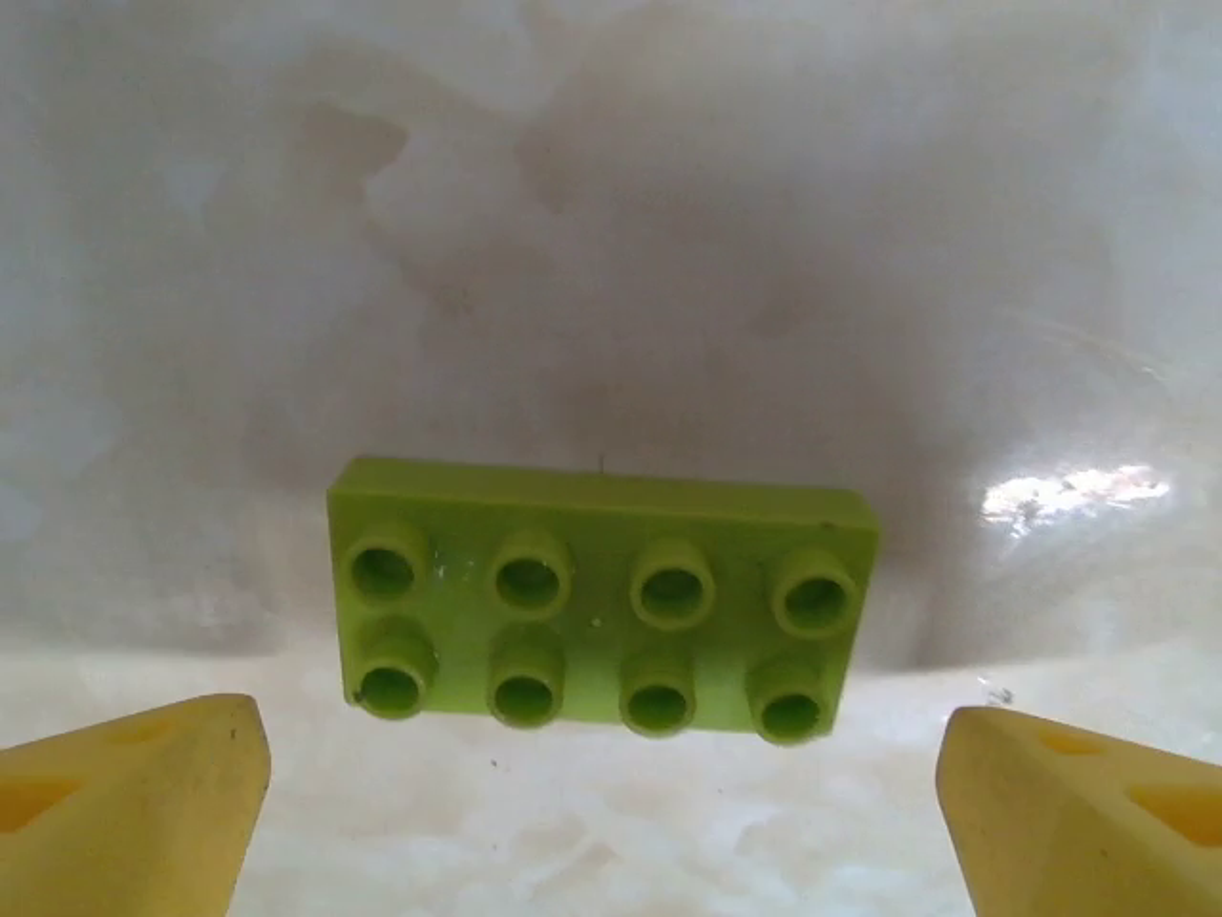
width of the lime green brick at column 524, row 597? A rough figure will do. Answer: approx. 3 cm
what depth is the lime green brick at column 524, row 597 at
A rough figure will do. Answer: approx. 9 cm
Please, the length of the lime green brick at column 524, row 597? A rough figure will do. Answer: approx. 6 cm
